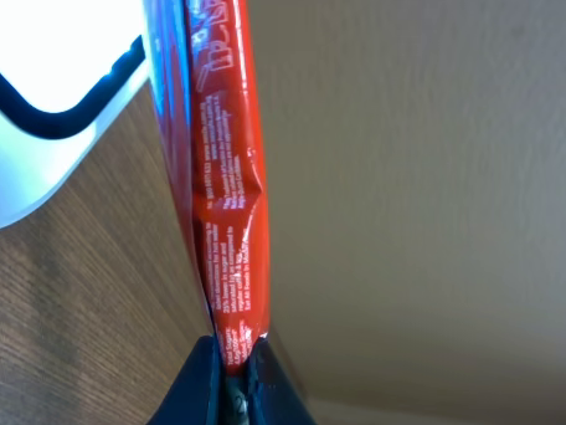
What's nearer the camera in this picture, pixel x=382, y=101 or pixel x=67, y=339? pixel x=67, y=339
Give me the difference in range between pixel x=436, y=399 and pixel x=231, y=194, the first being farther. 541 millimeters
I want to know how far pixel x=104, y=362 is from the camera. 210 millimeters
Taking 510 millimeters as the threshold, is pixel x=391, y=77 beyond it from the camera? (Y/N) N
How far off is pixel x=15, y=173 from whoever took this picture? 89 millimeters
